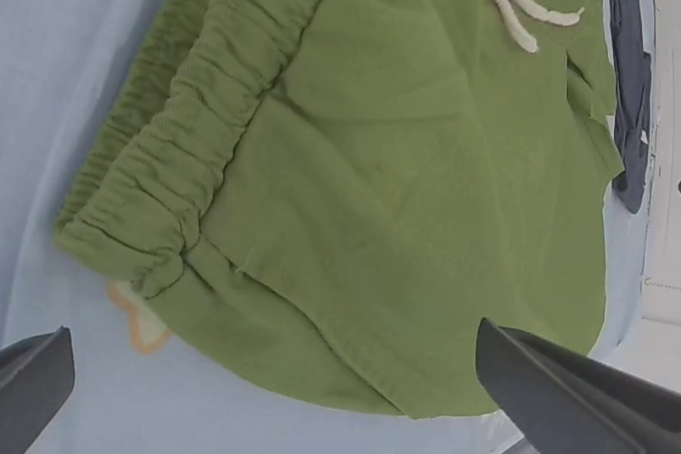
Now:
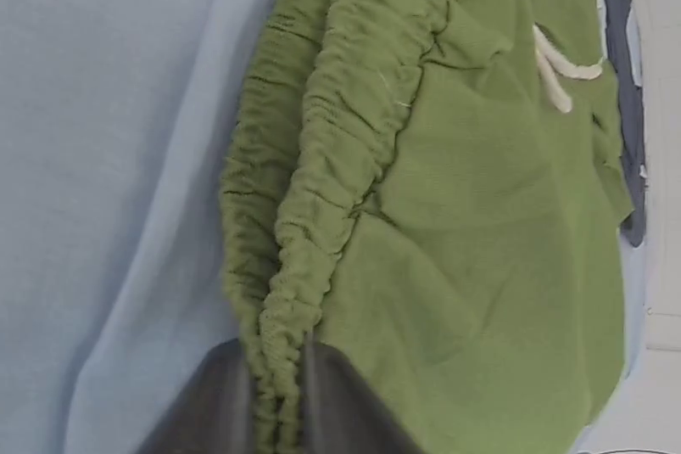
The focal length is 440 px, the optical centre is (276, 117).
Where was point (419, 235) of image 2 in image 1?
[316, 117]
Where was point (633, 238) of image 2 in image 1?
[629, 201]
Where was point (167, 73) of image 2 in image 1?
out of view
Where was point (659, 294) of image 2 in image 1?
[657, 267]
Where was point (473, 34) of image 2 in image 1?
out of view
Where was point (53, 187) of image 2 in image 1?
[12, 51]
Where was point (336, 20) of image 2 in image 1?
out of view
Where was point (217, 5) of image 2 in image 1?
out of view
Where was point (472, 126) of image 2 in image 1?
[369, 27]
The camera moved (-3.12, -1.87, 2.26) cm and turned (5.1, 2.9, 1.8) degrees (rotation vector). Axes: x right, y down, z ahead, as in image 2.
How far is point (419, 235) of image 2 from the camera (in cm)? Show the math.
Same point in image 1: (316, 117)
Lens distortion: small
With the camera's turn undone = (316, 117) rotated by (-5.1, -2.9, -1.8) degrees = (294, 155)
Parallax in x = 294 − 419 = -125 px
Pixels from centre = 294 − 276 = 18 px
Depth = (focal length × move right − pixels from centre × move ahead) ÷ parallax = (440 × (-3.12) − 18 × 2.26) ÷ (-125) = (-1372.8 − 40.68) ÷ (-125) = -1413.48 ÷ (-125) = 11.3 cm
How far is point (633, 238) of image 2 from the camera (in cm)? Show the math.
Same point in image 1: (629, 201)
Lens distortion: too large to triangulate
Depth by eye ≈ 51.7 cm
